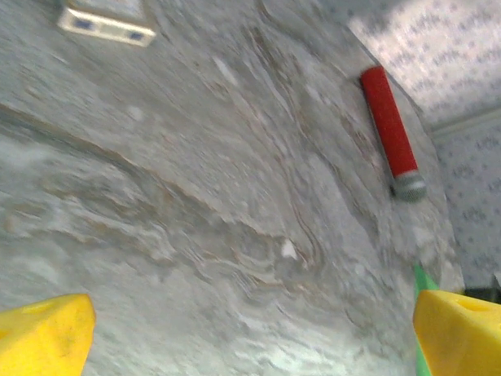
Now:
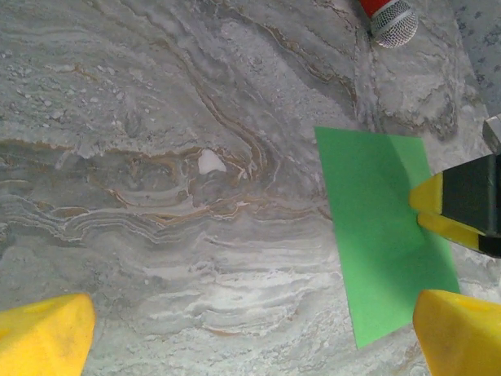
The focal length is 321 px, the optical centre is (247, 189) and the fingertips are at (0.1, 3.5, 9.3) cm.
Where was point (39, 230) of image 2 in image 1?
[191, 263]
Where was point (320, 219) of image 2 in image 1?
[345, 319]
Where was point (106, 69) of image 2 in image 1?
[246, 166]
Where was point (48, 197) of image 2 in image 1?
[200, 241]
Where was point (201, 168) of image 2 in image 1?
[283, 252]
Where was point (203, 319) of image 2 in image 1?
[264, 370]
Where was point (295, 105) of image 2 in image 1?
[341, 225]
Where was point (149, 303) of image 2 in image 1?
[237, 342]
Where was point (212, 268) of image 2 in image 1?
[276, 330]
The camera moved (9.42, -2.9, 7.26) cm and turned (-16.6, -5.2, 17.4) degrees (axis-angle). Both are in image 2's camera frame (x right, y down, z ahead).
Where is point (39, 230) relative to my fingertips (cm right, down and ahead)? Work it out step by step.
In image 1: (191, 263)
Lens distortion: small
Corrected for the turn = (191, 263) rotated by (16.6, 5.2, -17.4) degrees = (231, 178)
Parallax in x = 231 − 39 = 192 px
Pixels from centre = 231 − 247 = -16 px
Depth = (focal length × move right − pixels from centre × move ahead) ÷ parallax = (321 × 9.42 − (-16) × 7.26) ÷ 192 = (3023.82 − (-116.16)) ÷ 192 = 3139.98 ÷ 192 = 16.4 cm
Right of the camera ≈ -10.8 cm
Down from the camera ≈ 2.1 cm
From the fingertips = (right, down, depth) − fingertips = (-10.8, 2.1, 16.4) − (0.1, 3.5, 9.3) = (-10.9, -1.4, 7.1) cm
Between the fingers? no
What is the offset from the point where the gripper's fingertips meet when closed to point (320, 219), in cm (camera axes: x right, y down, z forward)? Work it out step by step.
In image 1: (345, 319)
Lens distortion: small
Corrected for the turn = (345, 319) rotated by (16.6, 5.2, -17.4) degrees = (391, 186)
Parallax in x = 391 − 320 = 71 px
Pixels from centre = 391 − 247 = 144 px
Depth = (focal length × move right − pixels from centre × move ahead) ÷ parallax = (321 × 9.42 − 144 × 7.26) ÷ 71 = (3023.82 − 1045.44) ÷ 71 = 1978.38 ÷ 71 = 27.9 cm
Right of the camera = (x − centre x) × depth ÷ focal length = (320 − 247) × 27.9 ÷ 321 = 6.3 cm
Down from the camera = (y − centre y) × depth ÷ focal length = (219 − 189) × 27.9 ÷ 321 = 2.6 cm
From the fingertips = (right, down, depth) − fingertips = (6.3, 2.6, 27.9) − (0.1, 3.5, 9.3) = (6.2, -0.9, 18.6) cm
Between the fingers? no
